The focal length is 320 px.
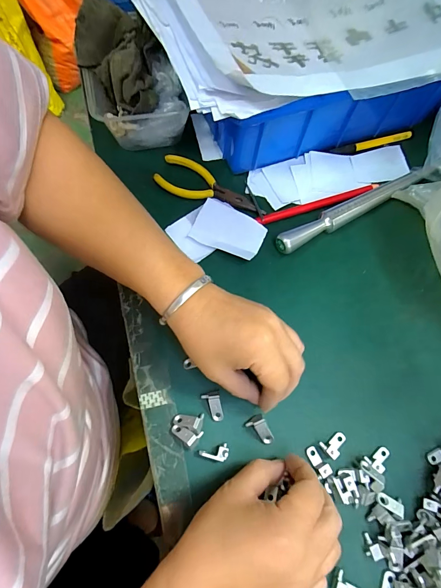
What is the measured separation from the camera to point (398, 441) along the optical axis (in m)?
0.280

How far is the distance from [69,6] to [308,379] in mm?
1718

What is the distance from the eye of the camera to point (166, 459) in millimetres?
265

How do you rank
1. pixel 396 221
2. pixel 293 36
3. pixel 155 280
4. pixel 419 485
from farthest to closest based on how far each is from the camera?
1. pixel 396 221
2. pixel 293 36
3. pixel 419 485
4. pixel 155 280

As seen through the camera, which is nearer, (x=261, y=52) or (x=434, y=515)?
(x=434, y=515)

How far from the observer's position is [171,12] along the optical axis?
12.07 inches

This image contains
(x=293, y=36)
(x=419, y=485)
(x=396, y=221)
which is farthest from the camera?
(x=396, y=221)

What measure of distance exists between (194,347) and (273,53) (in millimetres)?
276

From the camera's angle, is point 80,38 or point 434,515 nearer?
point 434,515

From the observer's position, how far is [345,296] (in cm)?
32.7

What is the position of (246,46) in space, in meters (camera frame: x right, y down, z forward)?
(0.023, -0.221, 0.285)

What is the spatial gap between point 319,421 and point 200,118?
1.223 feet

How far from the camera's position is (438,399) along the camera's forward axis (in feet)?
0.976

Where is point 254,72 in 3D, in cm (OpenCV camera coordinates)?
(2.9, -18.9, 27.1)

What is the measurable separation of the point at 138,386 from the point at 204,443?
0.250 ft

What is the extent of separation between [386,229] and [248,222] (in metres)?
0.159

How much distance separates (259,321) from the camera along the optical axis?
0.756 ft

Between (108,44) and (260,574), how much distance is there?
473 millimetres

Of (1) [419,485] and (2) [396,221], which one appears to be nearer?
(1) [419,485]

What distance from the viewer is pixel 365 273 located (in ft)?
1.108

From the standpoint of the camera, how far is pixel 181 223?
1.127 ft

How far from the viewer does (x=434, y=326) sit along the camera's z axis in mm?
323

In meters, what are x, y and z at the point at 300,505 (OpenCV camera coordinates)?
(0.050, 0.133, 0.199)
